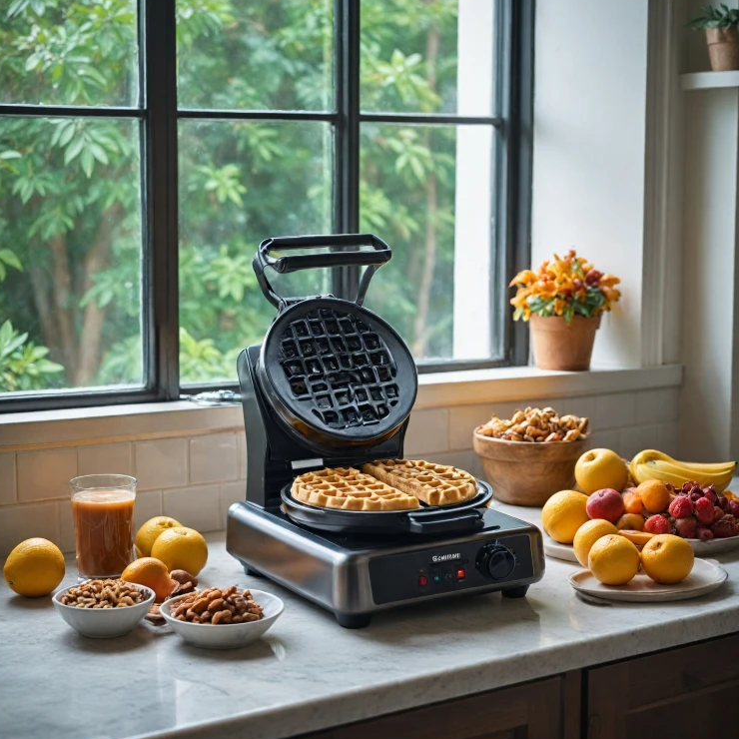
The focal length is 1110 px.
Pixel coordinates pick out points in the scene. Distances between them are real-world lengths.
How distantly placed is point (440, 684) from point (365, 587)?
0.20 m

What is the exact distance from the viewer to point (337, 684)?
4.92 ft

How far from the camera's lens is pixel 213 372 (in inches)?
99.6

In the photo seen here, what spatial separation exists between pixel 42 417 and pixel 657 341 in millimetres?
1525

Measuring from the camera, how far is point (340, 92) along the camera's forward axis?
261cm

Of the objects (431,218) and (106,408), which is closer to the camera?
(106,408)

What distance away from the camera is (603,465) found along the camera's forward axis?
2300 mm

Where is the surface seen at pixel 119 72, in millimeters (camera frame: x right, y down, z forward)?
(-532, -632, 2354)

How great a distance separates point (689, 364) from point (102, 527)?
1.61m

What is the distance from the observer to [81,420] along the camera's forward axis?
2163 millimetres

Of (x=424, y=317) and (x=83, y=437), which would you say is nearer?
(x=83, y=437)

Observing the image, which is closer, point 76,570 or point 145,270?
point 76,570

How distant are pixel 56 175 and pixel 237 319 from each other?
0.52m

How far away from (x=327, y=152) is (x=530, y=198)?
622 mm

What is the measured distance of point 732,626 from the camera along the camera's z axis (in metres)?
1.82

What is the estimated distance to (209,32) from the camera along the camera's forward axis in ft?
8.06

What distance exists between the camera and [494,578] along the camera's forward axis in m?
1.78

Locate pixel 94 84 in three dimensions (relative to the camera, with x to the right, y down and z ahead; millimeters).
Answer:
(-578, -599, 2329)

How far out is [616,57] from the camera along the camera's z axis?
9.04 feet

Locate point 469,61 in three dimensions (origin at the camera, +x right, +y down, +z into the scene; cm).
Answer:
(26, -80, 287)

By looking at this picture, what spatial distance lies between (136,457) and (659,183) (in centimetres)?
144

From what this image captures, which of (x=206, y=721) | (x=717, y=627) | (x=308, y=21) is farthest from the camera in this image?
(x=308, y=21)

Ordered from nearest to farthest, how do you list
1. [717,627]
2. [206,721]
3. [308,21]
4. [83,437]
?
1. [206,721]
2. [717,627]
3. [83,437]
4. [308,21]
